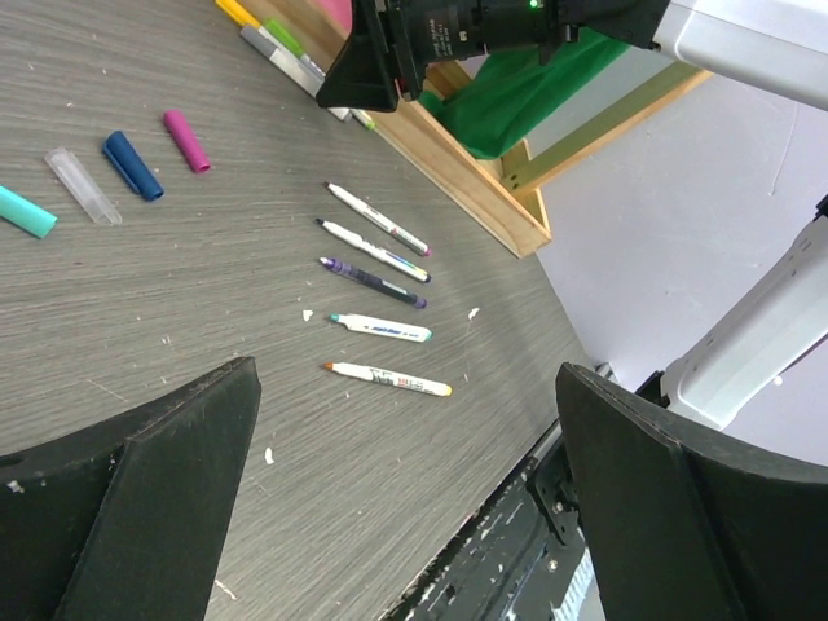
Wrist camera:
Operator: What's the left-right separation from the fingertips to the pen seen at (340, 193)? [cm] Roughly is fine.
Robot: Left by 6 centimetres
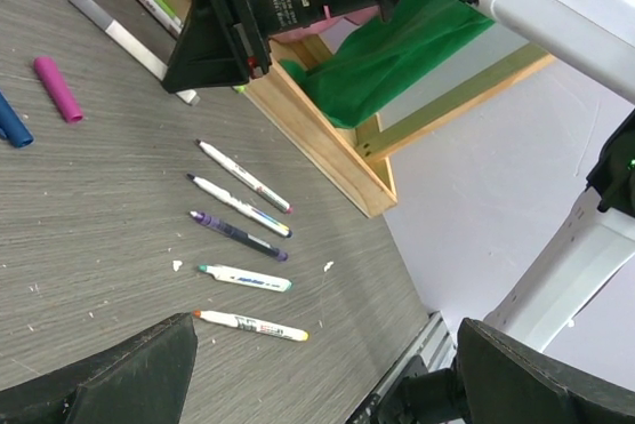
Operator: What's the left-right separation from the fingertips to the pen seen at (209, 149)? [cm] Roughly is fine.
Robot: Left by 11 centimetres
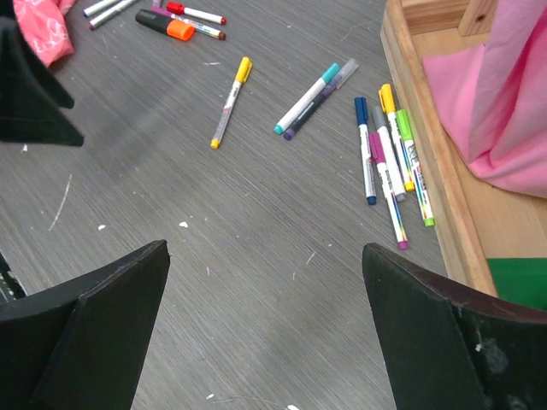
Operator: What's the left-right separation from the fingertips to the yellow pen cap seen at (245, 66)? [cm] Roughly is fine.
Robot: Left by 3 centimetres
